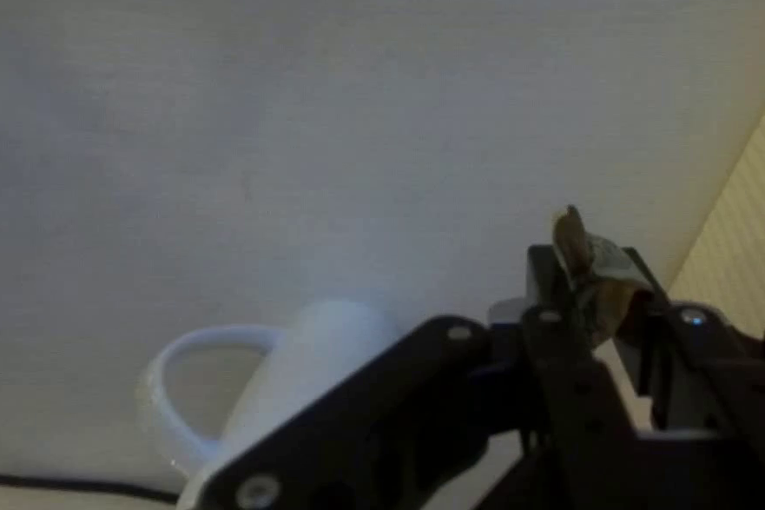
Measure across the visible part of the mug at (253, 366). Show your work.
Real span ~ 9.6 cm
Endpoints: (156, 445), (335, 300)
Span in pixels = sqrt((335 - 156)**2 + (445 - 300)**2) = 230 px
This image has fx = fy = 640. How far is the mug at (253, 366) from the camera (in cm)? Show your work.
Depth = focal length * real span / span in pixels = 640 * 9.6 / 230 = 26.7 cm
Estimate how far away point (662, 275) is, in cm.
27.9
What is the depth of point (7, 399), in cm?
33.8
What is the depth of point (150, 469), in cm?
36.7
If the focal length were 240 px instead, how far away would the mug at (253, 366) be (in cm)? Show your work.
Depth = focal length * real span / span in pixels = 240 * 9.6 / 230 = 10.0 cm
